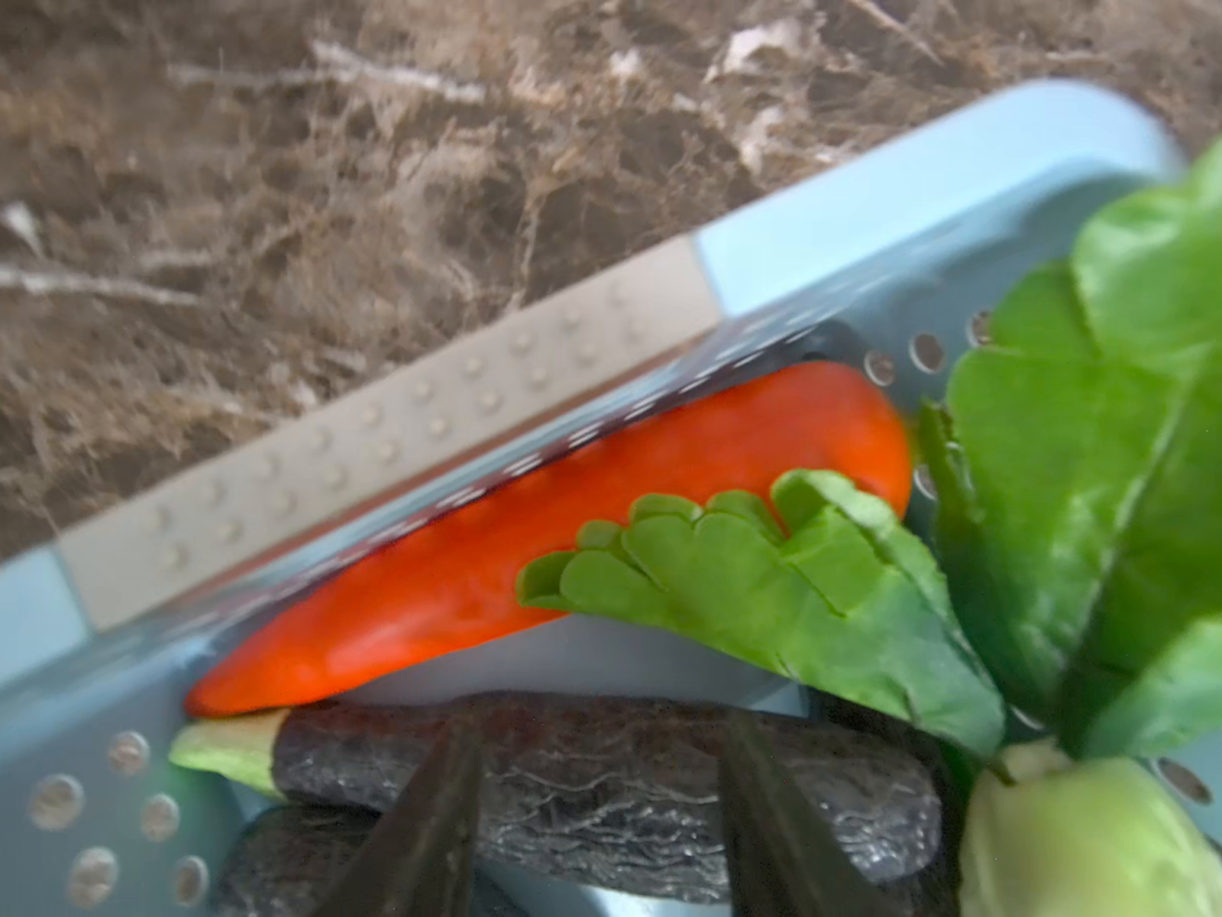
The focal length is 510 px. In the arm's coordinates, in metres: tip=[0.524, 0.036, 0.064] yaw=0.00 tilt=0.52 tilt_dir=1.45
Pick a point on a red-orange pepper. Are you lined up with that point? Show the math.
Red-orange pepper: pixel (544, 514)
Where the gripper would land: (586, 706)
Gap right in the picture ≈ -0.009 m
Gap up in the picture ≈ 0.041 m
Picture right, in the arm's axes = (cos(yaw), sin(yaw)) = (cos(0.00), sin(0.00)) = (1.000, 0.000)
Picture up, in the arm's axes = (-sin(yaw), cos(yaw)) = (0.000, 1.000)
Move = gap right * picture right + gap up * picture up = -0.009 * (1.000, 0.000) + 0.041 * (0.000, 1.000) = (-0.009, 0.041) m
Goal = tip + move = (0.524, 0.036) + (-0.009, 0.041) = (0.515, 0.077) m
Length of the move = sqrt((-0.009)^2 + 0.041^2) = 0.042 m
Lined up (within 0.02 m)? 0.042 >= 0.02, so no
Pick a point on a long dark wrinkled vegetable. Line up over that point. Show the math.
Long dark wrinkled vegetable: pixel (603, 756)
Where the gripper would land: (586, 706)
Gap right in the picture ≈ 0.004 m
Gap up in the picture ≈ -0.008 m
Picture right, in the arm's axes = (cos(yaw), sin(yaw)) = (cos(0.00), sin(0.00)) = (1.000, 0.000)
Picture up, in the arm's axes = (-sin(yaw), cos(yaw)) = (0.000, 1.000)
Move = gap right * picture right + gap up * picture up = 0.004 * (1.000, 0.000) + (-0.008) * (0.000, 1.000) = (0.004, -0.008) m
Goal = tip + move = (0.524, 0.036) + (0.004, -0.008) = (0.528, 0.028) m
Length of the move = sqrt(0.004^2 + (-0.008)^2) = 0.009 m
Lined up already (within 0.02 m)? 0.009 < 0.02, so yes
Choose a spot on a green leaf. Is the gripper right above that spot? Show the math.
Green leaf: pixel (783, 587)
Where the gripper would land: (586, 706)
Gap right in the picture ≈ 0.035 m
Gap up in the picture ≈ 0.029 m
Picture right, in the arm's axes = (cos(yaw), sin(yaw)) = (cos(0.00), sin(0.00)) = (1.000, 0.000)
Picture up, in the arm's axes = (-sin(yaw), cos(yaw)) = (0.000, 1.000)
Move = gap right * picture right + gap up * picture up = 0.035 * (1.000, 0.000) + 0.029 * (0.000, 1.000) = (0.035, 0.029) m
Goal = tip + move = (0.524, 0.036) + (0.035, 0.029) = (0.559, 0.065) m
Length of the move = sqrt(0.035^2 + 0.029^2) = 0.045 m
Lined up (within 0.02 m)? 0.045 >= 0.02, so no
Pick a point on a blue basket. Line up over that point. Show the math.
Blue basket: pixel (904, 205)
Where the gripper would land: (586, 706)
Gap right in the picture ≈ 0.036 m
Gap up in the picture ≈ 0.079 m
Picture right, in the arm's axes = (cos(yaw), sin(yaw)) = (cos(0.00), sin(0.00)) = (1.000, 0.000)
Picture up, in the arm's axes = (-sin(yaw), cos(yaw)) = (0.000, 1.000)
Move = gap right * picture right + gap up * picture up = 0.036 * (1.000, 0.000) + 0.079 * (0.000, 1.000) = (0.036, 0.079) m
Goal = tip + move = (0.524, 0.036) + (0.036, 0.079) = (0.560, 0.115) m
Length of the move = sqrt(0.036^2 + 0.079^2) = 0.087 m
Lined up already (within 0.02 m)? 0.087 >= 0.02, so no
